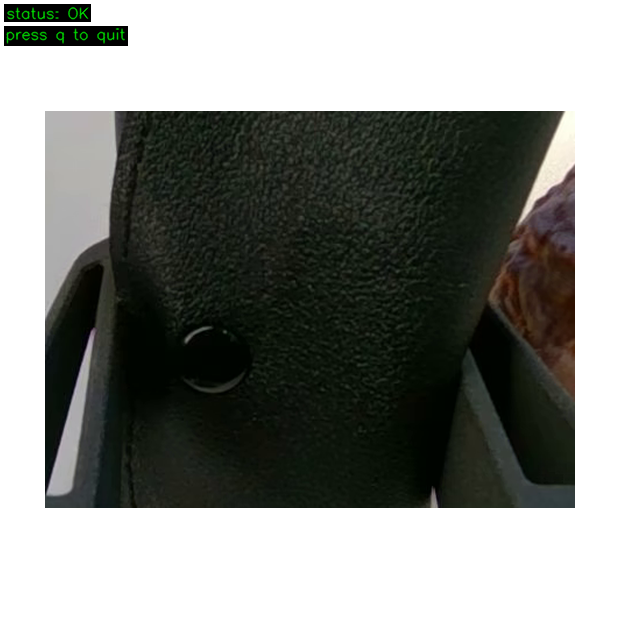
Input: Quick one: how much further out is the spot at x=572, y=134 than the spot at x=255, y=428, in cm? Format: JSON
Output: {"value_cm": 10.2}
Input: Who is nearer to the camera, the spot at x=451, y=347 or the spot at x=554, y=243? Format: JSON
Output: {"value": "spot at x=451, y=347"}
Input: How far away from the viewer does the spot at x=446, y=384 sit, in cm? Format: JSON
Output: {"value_cm": 9.4}
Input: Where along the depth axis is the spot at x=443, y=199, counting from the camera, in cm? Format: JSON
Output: {"value_cm": 7.9}
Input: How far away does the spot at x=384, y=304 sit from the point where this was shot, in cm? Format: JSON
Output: {"value_cm": 8.4}
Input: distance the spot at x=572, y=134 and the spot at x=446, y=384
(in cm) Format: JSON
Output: {"value_cm": 12.3}
